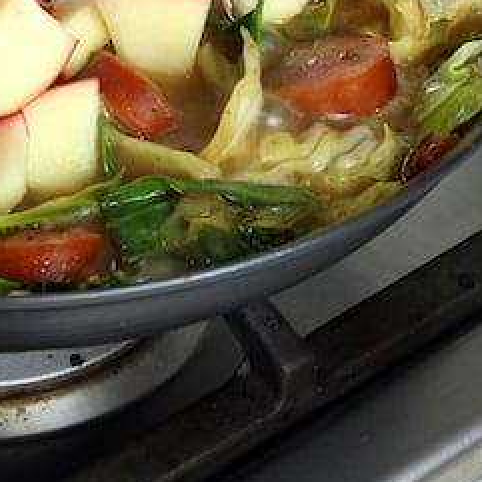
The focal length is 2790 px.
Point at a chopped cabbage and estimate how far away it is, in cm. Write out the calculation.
Pixel: (297, 149)
Edge pixels: (219, 121), (397, 175)
Size in the image = sqrt((397 - 219)**2 + (175 - 121)**2) = 186 px
Actual size ~ 4.3 cm
Depth = focal length * actual size / size in the image = 2790 * 4.3 / 186 = 64.5 cm
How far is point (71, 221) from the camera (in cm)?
62.6
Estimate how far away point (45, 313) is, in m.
0.58
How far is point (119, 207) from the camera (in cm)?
62.6
